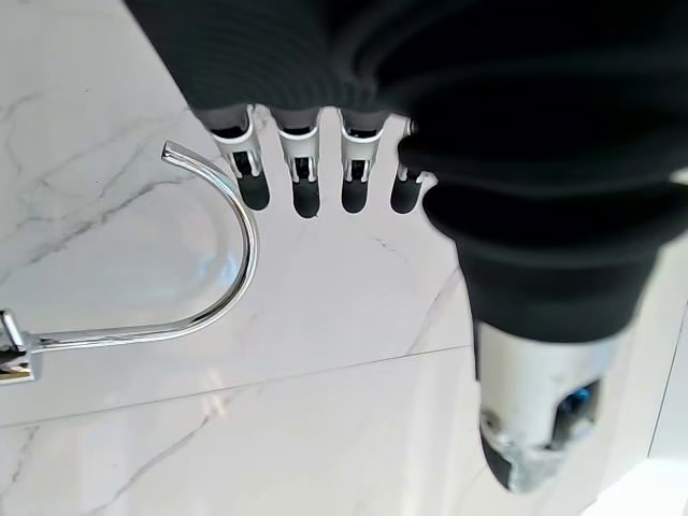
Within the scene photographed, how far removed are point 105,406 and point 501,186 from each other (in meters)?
0.538

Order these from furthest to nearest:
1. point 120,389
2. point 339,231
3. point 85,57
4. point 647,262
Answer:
point 339,231 > point 120,389 > point 85,57 > point 647,262

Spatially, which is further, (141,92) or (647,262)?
(141,92)

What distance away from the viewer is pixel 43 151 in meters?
0.351

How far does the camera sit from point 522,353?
67mm

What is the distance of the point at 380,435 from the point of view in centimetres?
68.4

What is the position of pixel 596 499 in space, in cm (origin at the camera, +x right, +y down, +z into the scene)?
(98.0, 89.5, 134.4)

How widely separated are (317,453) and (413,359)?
25.4 cm

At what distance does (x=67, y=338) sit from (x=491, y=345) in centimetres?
41.1

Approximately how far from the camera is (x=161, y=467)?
0.477 m

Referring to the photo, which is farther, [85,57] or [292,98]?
[85,57]

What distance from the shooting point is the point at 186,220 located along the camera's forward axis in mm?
431

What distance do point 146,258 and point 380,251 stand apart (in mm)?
350

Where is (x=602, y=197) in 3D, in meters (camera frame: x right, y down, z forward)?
(0.036, -0.012, 0.048)

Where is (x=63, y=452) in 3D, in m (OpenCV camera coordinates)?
(-0.360, 0.217, 0.413)

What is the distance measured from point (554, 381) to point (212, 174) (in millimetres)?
351

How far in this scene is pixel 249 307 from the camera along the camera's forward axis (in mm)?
494

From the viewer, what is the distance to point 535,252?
0.052 metres

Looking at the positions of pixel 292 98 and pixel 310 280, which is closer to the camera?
pixel 292 98

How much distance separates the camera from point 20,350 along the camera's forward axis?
0.881 feet

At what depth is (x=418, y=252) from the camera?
2.077 ft

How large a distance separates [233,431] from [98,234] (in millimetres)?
337

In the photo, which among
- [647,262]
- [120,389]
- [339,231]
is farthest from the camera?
[339,231]
